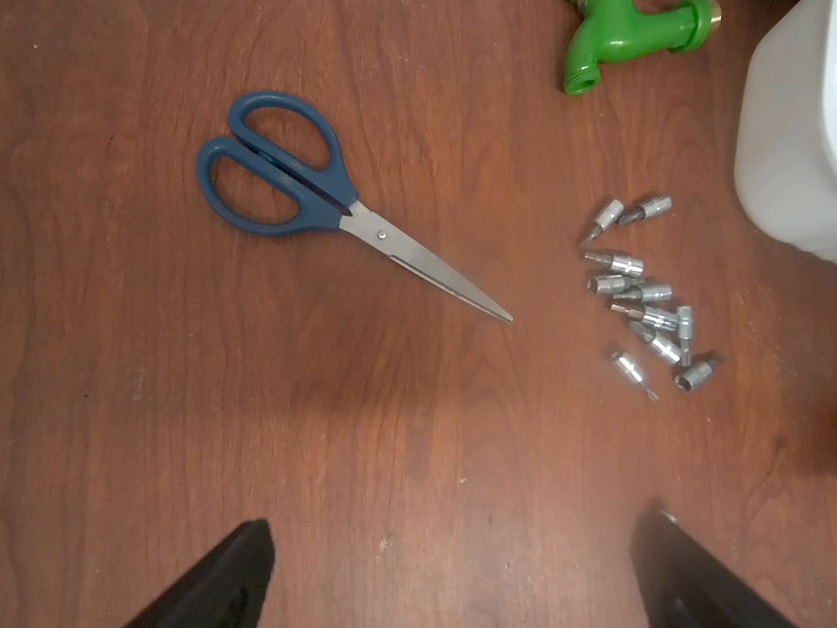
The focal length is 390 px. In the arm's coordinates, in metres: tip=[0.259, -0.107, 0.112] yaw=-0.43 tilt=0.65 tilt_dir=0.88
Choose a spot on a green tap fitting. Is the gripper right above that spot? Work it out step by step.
Green tap fitting: at (624, 19)
Where the gripper would land: (418, 449)
Offset right in the image ≈ 0.111 m
Offset up in the image ≈ 0.218 m
Image right, in the arm's axes = (cos(yaw), sin(yaw)) = (cos(-0.43), sin(-0.43)) = (0.909, -0.417)
Image up, in the arm's axes = (-sin(yaw), cos(yaw)) = (0.417, 0.909)
Move = offset right × image right + offset up × image up = 0.111 × (0.909, -0.417) + 0.218 × (0.417, 0.909) = (0.192, 0.152) m
Goal = tip + move = (0.259, -0.107) + (0.192, 0.152) = (0.451, 0.045) m
Length of the move = √(0.192² + 0.152²) = 0.245 m
Lined up (within 0.02 m)? 0.245 ≥ 0.02, so no
